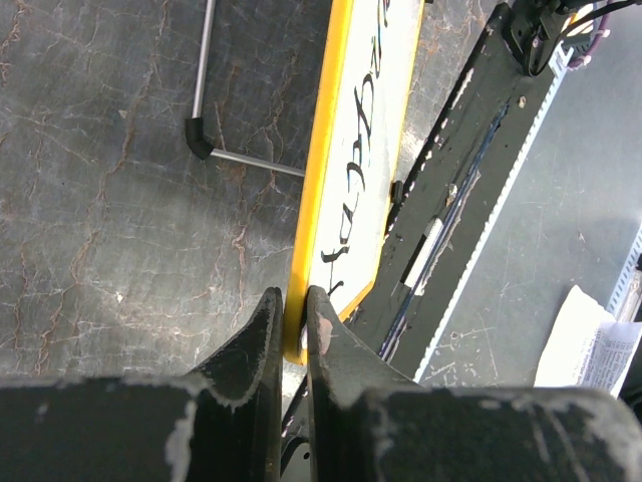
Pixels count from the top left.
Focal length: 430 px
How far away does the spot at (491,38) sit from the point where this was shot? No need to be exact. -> about 411 millimeters
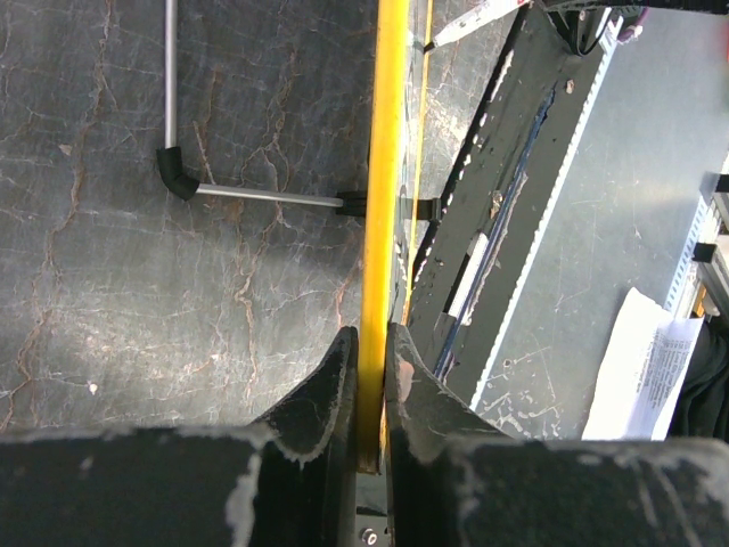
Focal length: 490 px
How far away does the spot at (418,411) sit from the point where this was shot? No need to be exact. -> about 84 millimeters
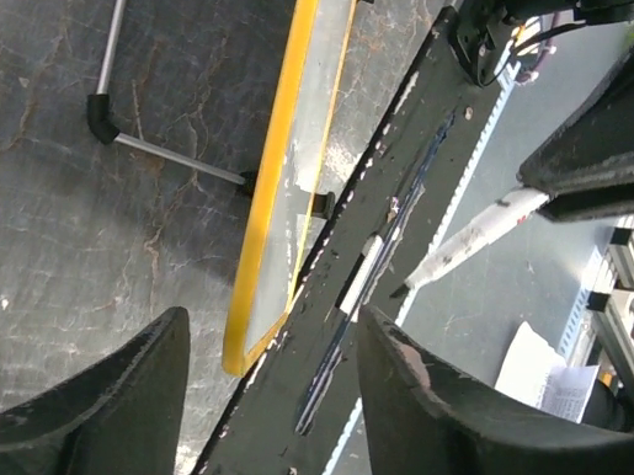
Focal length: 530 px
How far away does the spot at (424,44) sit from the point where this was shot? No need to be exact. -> about 465 millimeters
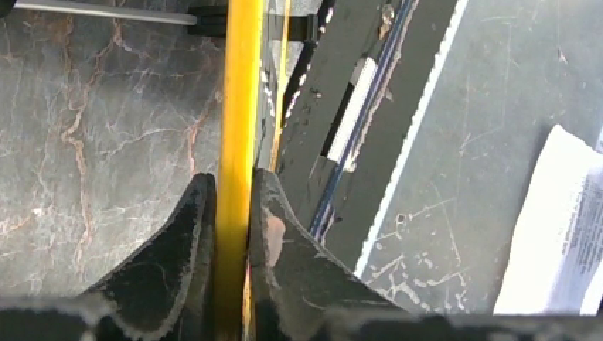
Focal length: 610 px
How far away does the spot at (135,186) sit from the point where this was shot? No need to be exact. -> about 286 millimeters
